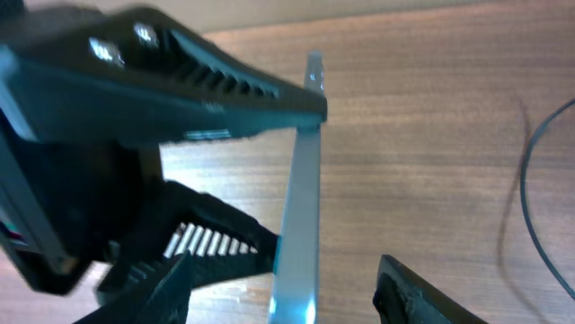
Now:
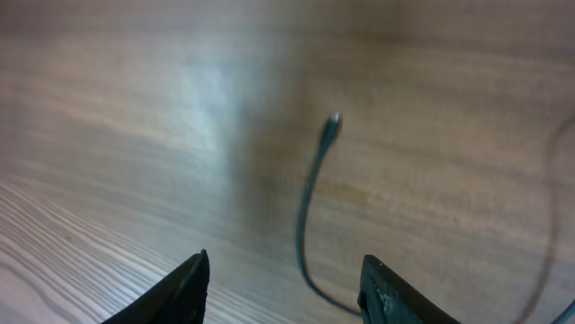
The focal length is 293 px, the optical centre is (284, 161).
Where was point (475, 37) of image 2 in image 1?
[374, 154]
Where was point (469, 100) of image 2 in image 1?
[383, 202]
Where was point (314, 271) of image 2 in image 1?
out of view
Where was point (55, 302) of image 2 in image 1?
out of view
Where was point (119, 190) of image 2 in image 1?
out of view
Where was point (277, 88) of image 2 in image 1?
hidden
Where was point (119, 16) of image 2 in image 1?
hidden
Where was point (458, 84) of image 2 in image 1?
[372, 191]
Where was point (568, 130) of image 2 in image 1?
[455, 215]
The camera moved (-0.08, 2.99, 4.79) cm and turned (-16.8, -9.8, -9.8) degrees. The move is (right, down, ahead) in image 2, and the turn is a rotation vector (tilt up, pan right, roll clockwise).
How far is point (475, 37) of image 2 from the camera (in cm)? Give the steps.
Same point in image 1: (374, 154)
Lens distortion: small
Without the rotation = (374, 154) rotated by (16.8, 9.8, 9.8) degrees = (446, 84)
Parallax in y = 84 − 37 = 47 px
Pixels from centre = 84 − 161 = -77 px
Depth = (focal length × move down − pixels from centre × move ahead) ÷ parallax = (293 × 2.99 − (-77) × 4.79) ÷ 47 = (876.07 − (-368.83)) ÷ 47 = 1244.9 ÷ 47 = 26.5 cm
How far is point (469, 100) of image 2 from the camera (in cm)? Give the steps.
Same point in image 1: (383, 202)
Lens distortion: small
Without the rotation = (383, 202) rotated by (16.8, 9.8, 9.8) degrees = (440, 138)
Parallax in y = 138 − 100 = 38 px
Pixels from centre = 138 − 161 = -23 px
Depth = (focal length × move down − pixels from centre × move ahead) ÷ parallax = (293 × 2.99 − (-23) × 4.79) ÷ 38 = (876.07 − (-110.17)) ÷ 38 = 986.24 ÷ 38 = 26.0 cm
